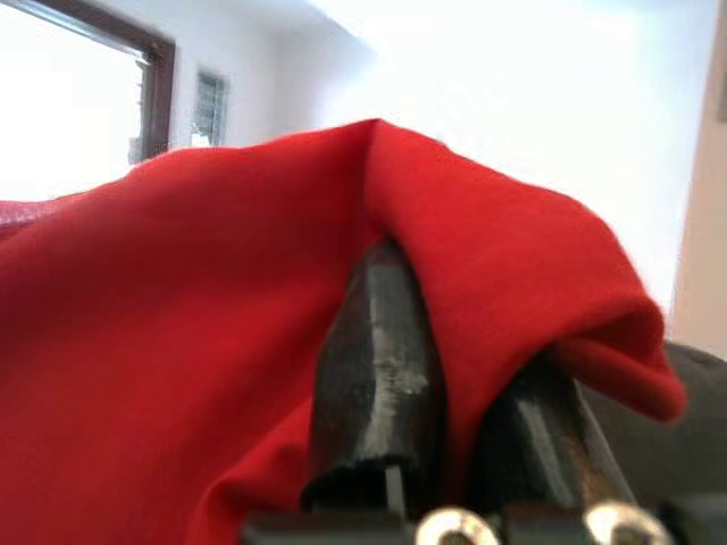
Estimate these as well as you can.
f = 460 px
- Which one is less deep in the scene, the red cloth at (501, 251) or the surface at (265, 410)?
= red cloth at (501, 251)
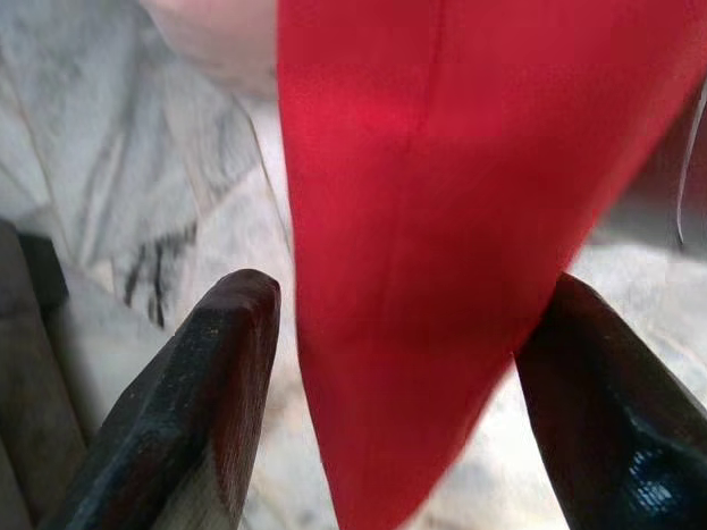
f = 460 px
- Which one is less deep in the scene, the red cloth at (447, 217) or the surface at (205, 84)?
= red cloth at (447, 217)
